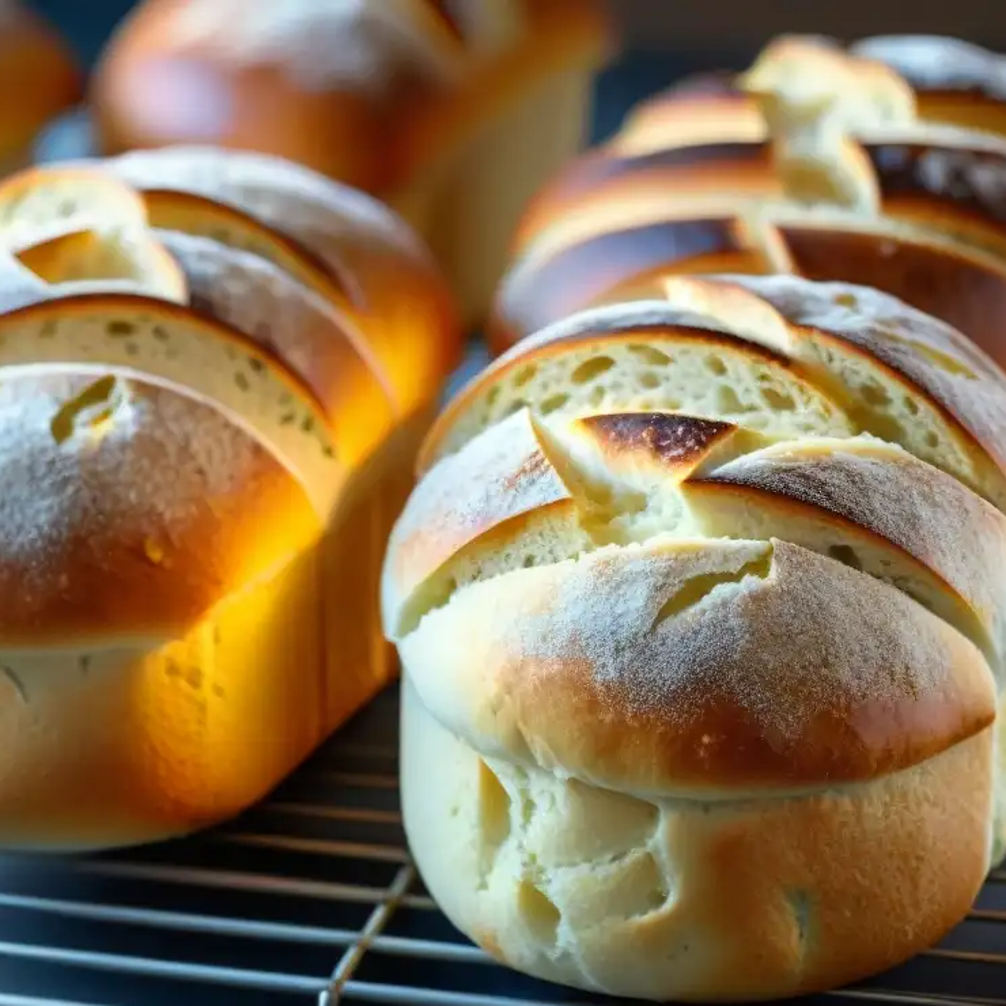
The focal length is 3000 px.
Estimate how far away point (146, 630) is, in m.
0.568
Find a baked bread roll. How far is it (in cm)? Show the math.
Position in the image: (727, 638)
Edges: (566, 983), (889, 298)
Size in the image = √((889 − 566)² + (983 − 298)²) = 757 px
Physical size ≈ 13.5 cm
Distance from the camera = focal length × physical size / size in the image = 3000 × 13.5 / 757 = 53.5 cm
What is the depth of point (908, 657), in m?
0.522
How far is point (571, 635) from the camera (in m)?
0.520
